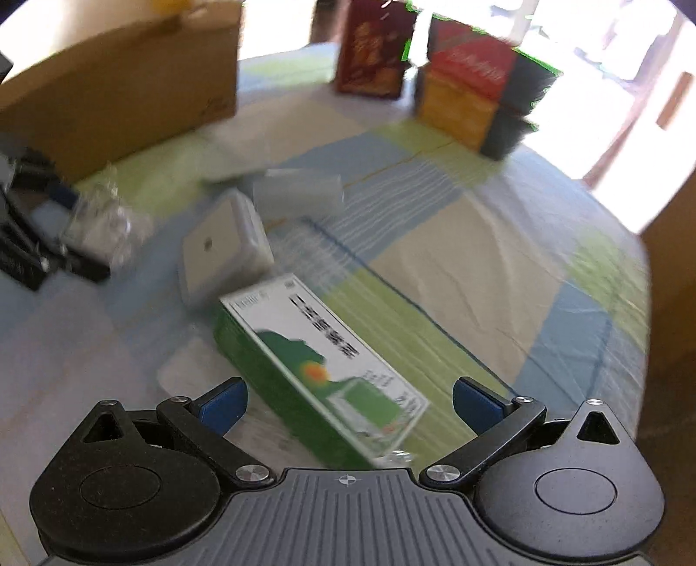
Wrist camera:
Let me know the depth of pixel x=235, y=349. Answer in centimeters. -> I'd estimate 16.5 cm.
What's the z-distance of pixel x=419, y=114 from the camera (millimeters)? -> Roughly 398 mm from the viewpoint.
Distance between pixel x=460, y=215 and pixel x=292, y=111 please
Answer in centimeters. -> They're about 25.4 cm apart.
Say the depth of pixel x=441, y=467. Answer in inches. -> 2.4 in.
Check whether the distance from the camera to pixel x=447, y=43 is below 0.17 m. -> Nope
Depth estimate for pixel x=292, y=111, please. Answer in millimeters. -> Looks like 369 mm.
